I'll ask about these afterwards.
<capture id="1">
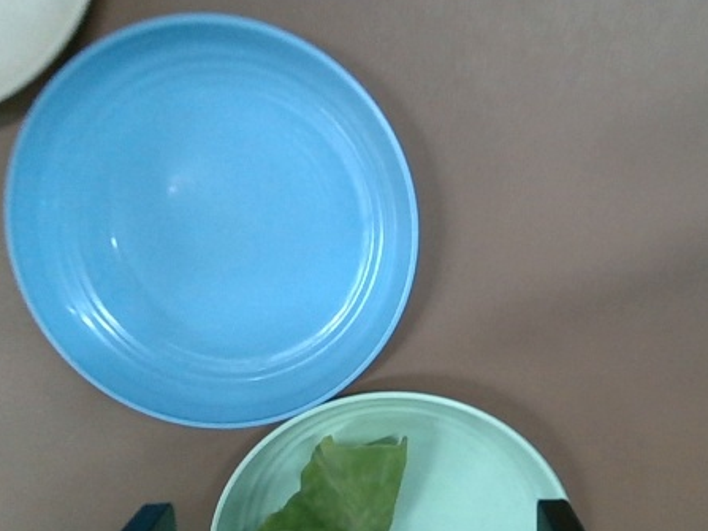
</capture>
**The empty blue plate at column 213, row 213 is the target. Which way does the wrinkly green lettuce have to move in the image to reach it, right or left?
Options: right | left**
left

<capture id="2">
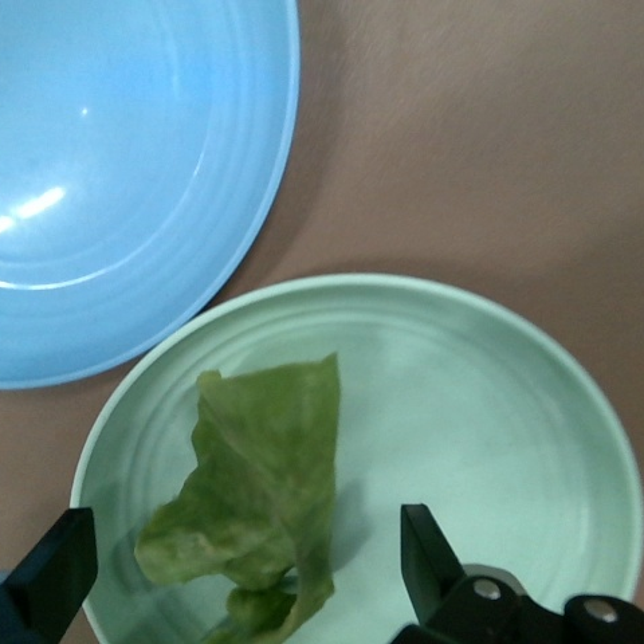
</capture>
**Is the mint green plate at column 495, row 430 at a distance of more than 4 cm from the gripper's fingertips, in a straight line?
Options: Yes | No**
Yes

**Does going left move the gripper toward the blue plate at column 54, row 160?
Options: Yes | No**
Yes

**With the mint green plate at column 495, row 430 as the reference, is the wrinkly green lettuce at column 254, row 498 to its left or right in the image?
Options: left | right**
left

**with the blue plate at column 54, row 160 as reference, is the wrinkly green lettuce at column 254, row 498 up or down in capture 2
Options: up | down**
down

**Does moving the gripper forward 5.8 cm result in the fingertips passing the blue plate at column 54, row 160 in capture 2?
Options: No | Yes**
Yes

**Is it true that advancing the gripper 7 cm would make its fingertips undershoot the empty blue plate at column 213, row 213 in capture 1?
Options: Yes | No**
Yes

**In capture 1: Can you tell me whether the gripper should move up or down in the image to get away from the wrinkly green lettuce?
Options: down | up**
up

